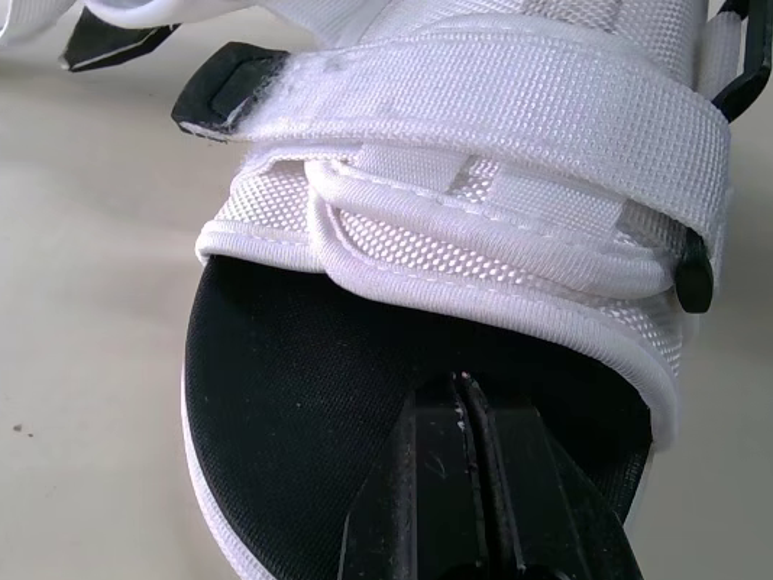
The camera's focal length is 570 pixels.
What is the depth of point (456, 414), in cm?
7.2
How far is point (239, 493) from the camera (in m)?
0.094
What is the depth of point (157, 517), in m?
0.094
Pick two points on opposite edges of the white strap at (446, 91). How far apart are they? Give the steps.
Real span ≈ 7.7 cm
Edge pixels: (295, 57), (727, 155)
Span in pixels = √((727 − 295)² + (155 − 57)²) = 443 px
